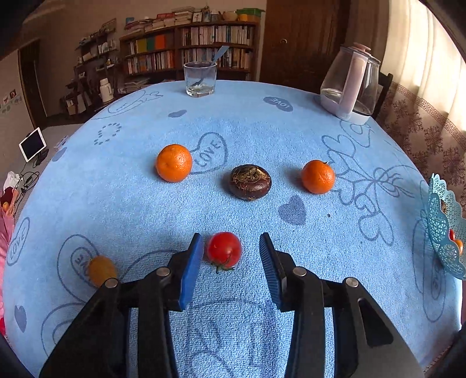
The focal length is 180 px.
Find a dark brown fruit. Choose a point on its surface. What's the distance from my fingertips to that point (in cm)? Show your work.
Where the fingertips would meet: at (231, 238), depth ≈ 13.1 cm
Dark brown fruit: at (250, 181), depth ≈ 16.6 cm
Forward = object depth − fingertip depth = 16.6 − 13.1 = 3.5 cm
Right of the fingertips ≈ 1.8 cm
Down from the fingertips ≈ -4.4 cm
Total distance = √(forward² + right² + down²) = √(3.5² + 1.8² + (-4.4)²) = 5.9 cm
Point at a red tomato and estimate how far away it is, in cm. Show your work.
Location: (224, 246)
Edges: (209, 260), (239, 240)
Apparent span = √((239 − 209)² + (260 − 240)²) = 36 px
Real span ≈ 2.7 cm
Distance from the camera = focal length × real span ÷ apparent span = 180 × 2.7 ÷ 36 = 13.5 cm
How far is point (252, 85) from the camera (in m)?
0.419
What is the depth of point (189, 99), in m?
0.337
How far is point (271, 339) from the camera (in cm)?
9.2
